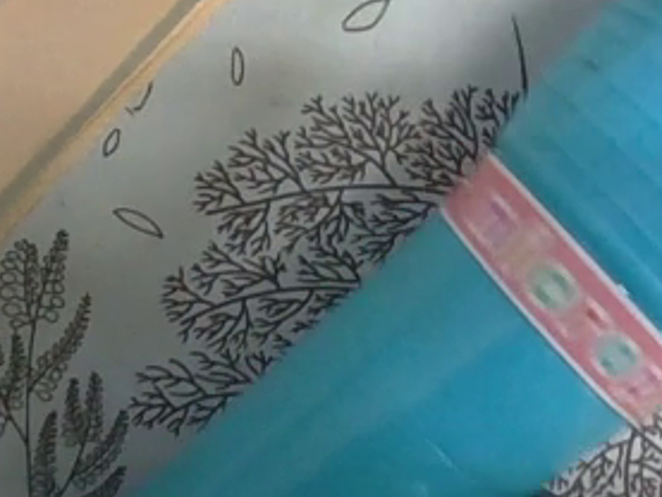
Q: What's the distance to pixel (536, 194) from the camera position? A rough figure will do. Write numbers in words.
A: One hundred fifteen millimetres
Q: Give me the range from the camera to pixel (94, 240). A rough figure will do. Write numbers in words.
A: One hundred forty-seven millimetres
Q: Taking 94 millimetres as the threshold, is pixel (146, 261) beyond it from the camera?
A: Yes
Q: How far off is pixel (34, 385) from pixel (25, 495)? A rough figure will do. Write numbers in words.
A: Nineteen millimetres
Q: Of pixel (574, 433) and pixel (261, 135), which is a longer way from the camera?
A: Pixel (261, 135)
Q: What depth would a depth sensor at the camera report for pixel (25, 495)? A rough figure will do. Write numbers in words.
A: One hundred fifty-five millimetres
